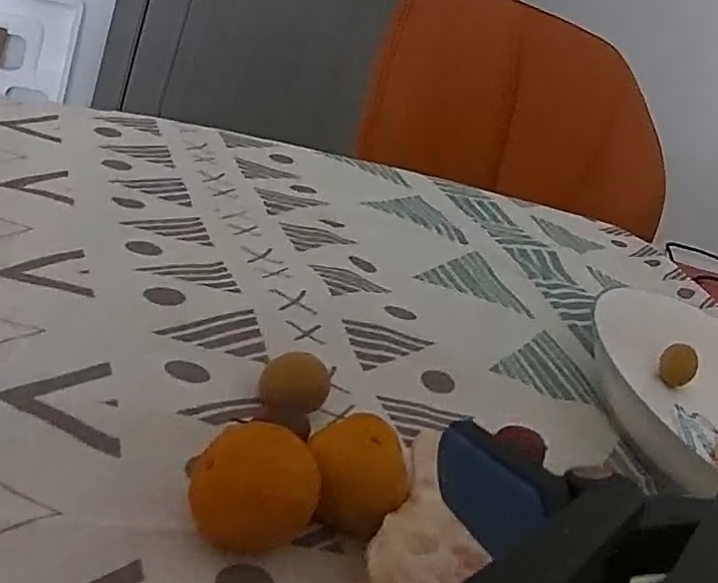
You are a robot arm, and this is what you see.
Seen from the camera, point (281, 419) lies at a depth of 282mm.
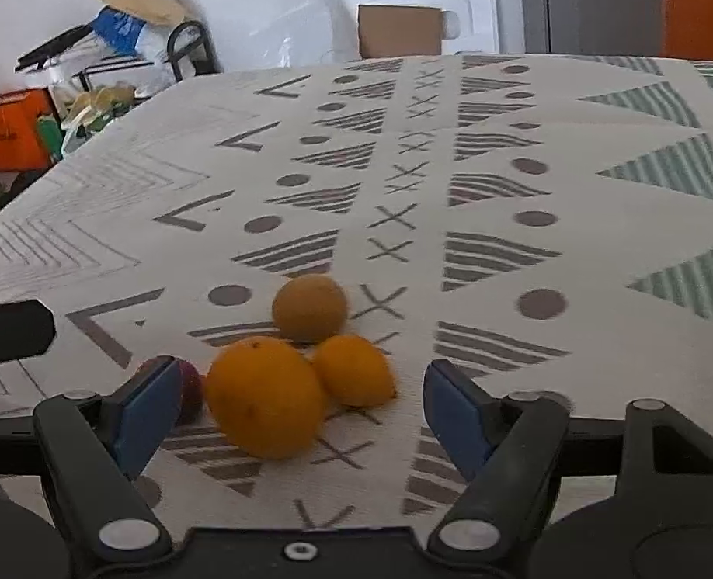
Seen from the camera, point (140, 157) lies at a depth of 372mm.
